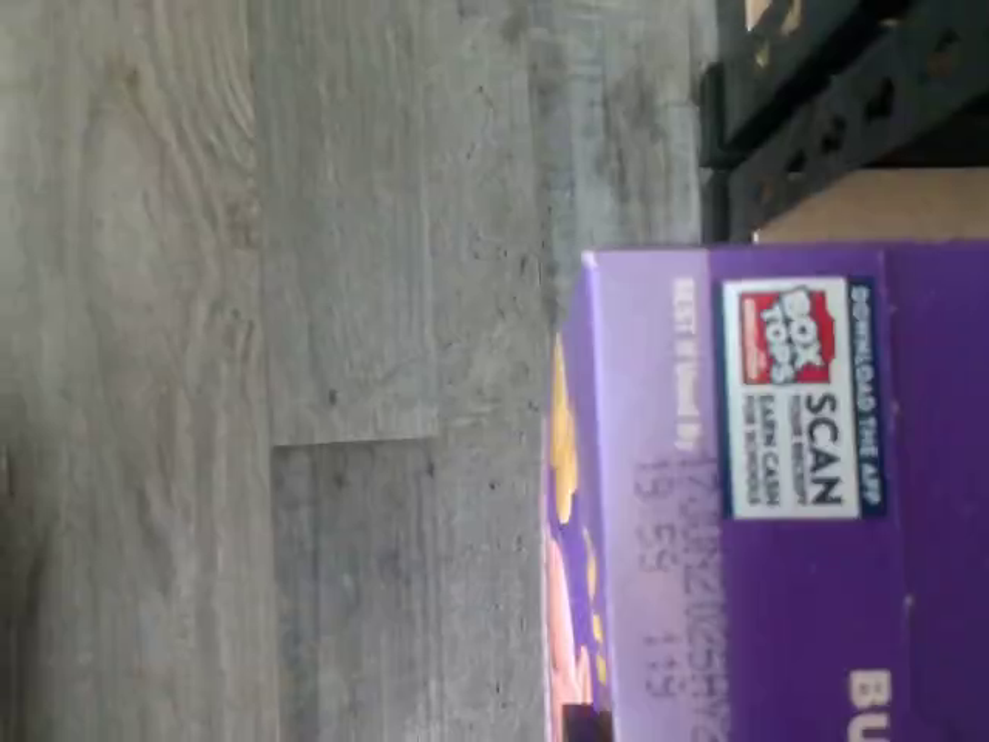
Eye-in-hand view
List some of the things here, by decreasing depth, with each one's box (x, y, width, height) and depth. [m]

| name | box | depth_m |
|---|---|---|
| black metal shelf | [700, 0, 212, 167] | 0.397 |
| black metal shelf | [705, 0, 284, 241] | 0.263 |

